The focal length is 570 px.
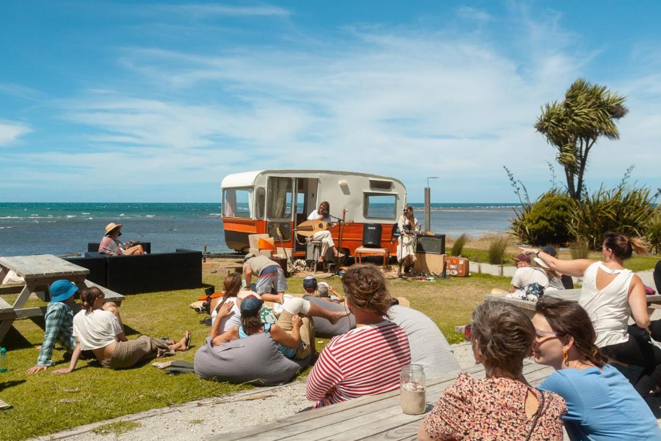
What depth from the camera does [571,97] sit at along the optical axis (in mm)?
20603

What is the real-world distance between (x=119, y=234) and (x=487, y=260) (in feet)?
28.0

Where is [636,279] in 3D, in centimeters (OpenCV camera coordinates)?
(206, 40, 392)

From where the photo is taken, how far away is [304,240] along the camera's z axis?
12.9 m

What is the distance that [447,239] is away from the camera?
68.7 ft

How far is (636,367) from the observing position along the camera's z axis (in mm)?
4723

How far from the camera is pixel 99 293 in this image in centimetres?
528

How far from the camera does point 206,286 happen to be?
1004cm

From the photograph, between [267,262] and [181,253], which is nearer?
[267,262]

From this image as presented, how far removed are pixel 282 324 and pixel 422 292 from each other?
530 cm

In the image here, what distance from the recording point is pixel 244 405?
13.9 ft

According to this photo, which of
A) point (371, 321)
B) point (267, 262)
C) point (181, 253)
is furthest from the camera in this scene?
point (181, 253)

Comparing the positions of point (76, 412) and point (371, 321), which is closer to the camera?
point (371, 321)

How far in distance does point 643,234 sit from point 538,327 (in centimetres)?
1590

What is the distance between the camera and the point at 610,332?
397 cm

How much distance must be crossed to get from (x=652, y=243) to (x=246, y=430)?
16.6m

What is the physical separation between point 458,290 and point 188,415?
675cm

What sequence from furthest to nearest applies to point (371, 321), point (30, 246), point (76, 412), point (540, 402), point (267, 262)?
point (30, 246)
point (267, 262)
point (76, 412)
point (371, 321)
point (540, 402)

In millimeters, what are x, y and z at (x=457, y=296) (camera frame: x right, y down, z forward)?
(2057, 1229, 9352)

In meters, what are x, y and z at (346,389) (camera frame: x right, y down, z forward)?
(0.07, 0.78, 2.67)

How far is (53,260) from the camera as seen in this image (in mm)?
7284

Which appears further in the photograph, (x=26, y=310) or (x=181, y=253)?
(x=181, y=253)

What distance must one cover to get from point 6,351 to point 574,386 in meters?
5.68
